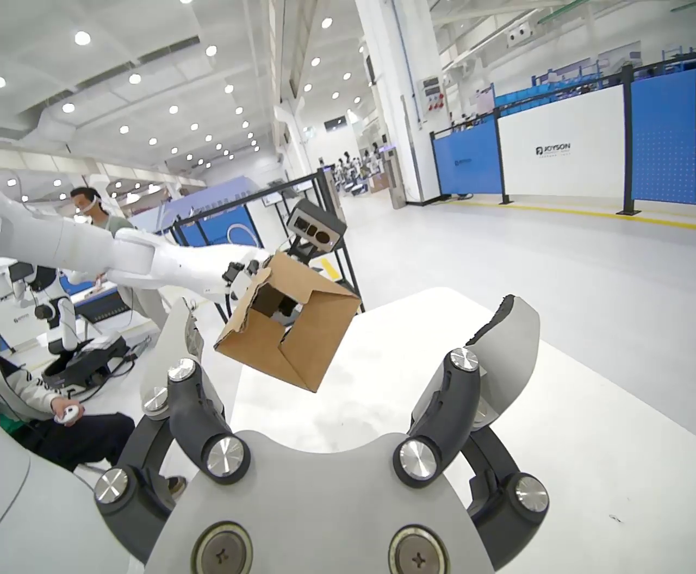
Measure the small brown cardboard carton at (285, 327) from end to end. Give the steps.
True size ≈ 8.3 cm
Endpoints: (263, 372), (314, 271)
Size in pixels = √((314 - 263)² + (372 - 271)²) = 113 px
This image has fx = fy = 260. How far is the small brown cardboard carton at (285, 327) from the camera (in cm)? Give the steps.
Depth = focal length · true size / size in pixels = 260 · 8.3 / 113 = 19.1 cm
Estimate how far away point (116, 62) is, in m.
3.089
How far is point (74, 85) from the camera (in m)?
3.119
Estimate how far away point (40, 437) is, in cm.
75.3
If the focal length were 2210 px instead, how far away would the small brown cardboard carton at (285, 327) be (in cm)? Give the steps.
Depth = focal length · true size / size in pixels = 2210 · 8.3 / 113 = 162.3 cm
